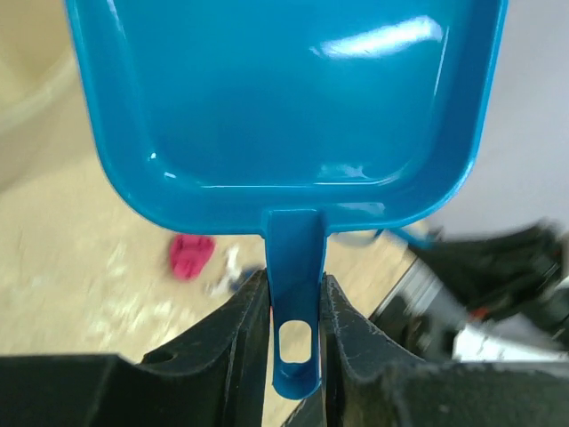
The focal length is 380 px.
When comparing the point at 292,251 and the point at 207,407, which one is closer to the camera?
the point at 207,407

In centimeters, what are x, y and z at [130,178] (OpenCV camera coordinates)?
(-4.7, -1.1, 12.1)

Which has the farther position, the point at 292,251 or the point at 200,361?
the point at 292,251

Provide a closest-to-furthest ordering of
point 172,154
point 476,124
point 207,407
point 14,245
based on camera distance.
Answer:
point 207,407 → point 476,124 → point 172,154 → point 14,245

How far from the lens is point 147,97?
4.93 inches

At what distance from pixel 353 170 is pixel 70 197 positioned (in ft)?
1.352

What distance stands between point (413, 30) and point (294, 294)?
0.095 metres

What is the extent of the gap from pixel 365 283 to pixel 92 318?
0.438 meters

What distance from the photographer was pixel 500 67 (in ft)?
1.915

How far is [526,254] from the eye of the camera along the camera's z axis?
0.317 m

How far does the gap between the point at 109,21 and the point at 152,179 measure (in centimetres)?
4.7

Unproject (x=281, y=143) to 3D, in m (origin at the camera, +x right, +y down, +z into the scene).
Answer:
(-0.001, -0.024, 0.133)

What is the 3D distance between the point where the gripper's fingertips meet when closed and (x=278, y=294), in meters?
0.017

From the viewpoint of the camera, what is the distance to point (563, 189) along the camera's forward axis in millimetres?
608

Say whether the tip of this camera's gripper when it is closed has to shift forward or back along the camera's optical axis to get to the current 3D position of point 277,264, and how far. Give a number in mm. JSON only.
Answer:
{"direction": "back", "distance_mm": 19}

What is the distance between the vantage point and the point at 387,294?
0.714 meters

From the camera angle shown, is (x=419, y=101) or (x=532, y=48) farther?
(x=532, y=48)

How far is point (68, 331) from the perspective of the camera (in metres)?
0.426

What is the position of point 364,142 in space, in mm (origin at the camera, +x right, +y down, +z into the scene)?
(29, -25, 133)

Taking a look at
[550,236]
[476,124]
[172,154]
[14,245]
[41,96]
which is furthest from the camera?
[14,245]

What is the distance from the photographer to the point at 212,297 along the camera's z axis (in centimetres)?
52.2

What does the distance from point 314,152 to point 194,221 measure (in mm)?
47

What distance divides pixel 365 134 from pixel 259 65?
42 millimetres

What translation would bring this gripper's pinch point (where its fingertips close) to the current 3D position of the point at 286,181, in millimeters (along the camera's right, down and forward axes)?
(-3, -37, -10)

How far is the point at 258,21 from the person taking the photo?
117mm

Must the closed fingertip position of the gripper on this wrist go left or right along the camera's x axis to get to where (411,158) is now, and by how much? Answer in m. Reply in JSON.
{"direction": "right", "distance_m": 0.042}

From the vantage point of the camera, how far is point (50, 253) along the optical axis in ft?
1.410
